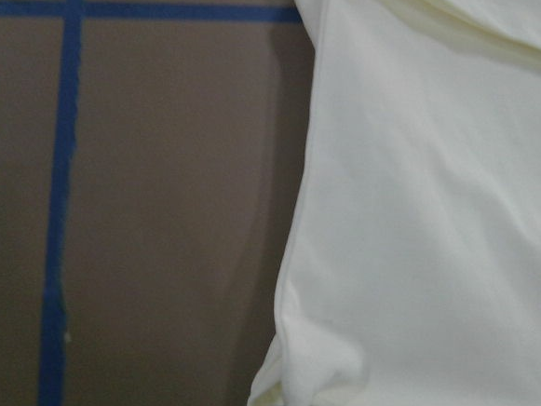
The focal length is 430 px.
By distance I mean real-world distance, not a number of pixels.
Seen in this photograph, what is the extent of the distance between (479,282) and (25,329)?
0.708 ft

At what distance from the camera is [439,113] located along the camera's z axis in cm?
23.4

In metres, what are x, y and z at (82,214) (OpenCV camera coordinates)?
(-0.092, 0.006, 0.211)

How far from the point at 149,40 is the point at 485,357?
23.2 centimetres

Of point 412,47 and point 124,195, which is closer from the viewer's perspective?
point 124,195

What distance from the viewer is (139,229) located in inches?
8.34

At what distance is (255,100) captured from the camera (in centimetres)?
23.2

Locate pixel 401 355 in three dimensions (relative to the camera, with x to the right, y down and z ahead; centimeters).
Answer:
(6.1, 7.0, 20.2)

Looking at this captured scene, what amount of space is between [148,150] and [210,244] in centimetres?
5.8

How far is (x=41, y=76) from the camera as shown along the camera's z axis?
0.732 ft

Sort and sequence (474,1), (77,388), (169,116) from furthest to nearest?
(474,1) > (169,116) > (77,388)

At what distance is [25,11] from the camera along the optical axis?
0.753ft

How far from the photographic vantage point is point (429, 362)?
0.667 feet

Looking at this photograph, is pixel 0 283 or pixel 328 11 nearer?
pixel 0 283

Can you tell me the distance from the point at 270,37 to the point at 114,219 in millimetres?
129

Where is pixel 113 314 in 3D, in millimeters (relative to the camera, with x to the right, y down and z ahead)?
(-74, 52, 202)

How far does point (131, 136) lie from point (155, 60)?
44 millimetres

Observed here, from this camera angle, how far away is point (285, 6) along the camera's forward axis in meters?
0.246

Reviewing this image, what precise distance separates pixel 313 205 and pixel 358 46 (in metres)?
0.089

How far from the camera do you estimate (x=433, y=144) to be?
0.226m

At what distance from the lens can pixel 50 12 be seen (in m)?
0.230

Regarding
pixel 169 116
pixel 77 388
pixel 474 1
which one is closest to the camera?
pixel 77 388

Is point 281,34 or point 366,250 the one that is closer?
point 366,250
